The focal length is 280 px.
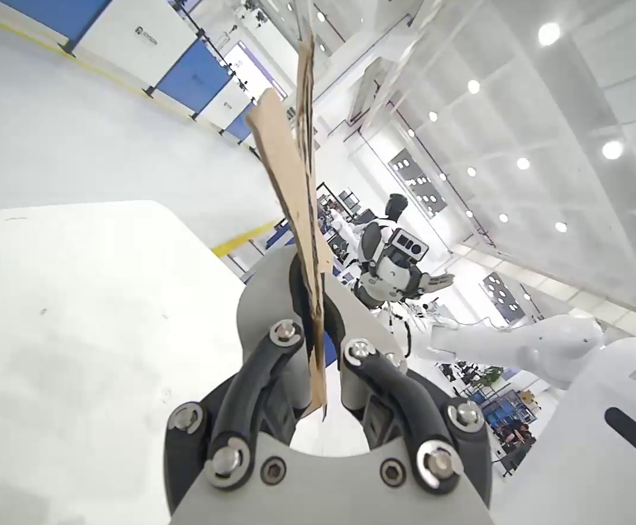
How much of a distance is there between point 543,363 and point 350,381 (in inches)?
23.08

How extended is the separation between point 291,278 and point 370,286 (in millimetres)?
340

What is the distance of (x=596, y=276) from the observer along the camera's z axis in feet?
16.009

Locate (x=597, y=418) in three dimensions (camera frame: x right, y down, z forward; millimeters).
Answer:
(358, 199, 313)

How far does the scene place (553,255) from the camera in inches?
220.32

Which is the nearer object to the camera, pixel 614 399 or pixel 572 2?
pixel 614 399

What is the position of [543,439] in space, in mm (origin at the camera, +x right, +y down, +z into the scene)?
(338, 266, 378)

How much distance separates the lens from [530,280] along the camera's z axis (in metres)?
6.081

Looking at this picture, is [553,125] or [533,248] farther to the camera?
[533,248]

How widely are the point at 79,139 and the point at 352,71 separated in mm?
4760

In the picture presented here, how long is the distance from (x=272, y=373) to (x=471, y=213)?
26.378 feet

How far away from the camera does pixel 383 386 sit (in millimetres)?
74

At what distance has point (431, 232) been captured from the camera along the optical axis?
7119 millimetres

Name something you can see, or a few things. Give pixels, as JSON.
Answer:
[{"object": "cardboard sheet", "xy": [301, 203]}]

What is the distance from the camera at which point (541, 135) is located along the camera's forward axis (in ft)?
13.410

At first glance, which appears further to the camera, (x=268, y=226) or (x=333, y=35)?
(x=333, y=35)

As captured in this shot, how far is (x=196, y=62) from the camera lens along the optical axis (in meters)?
3.966

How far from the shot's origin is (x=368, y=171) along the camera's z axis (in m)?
7.119
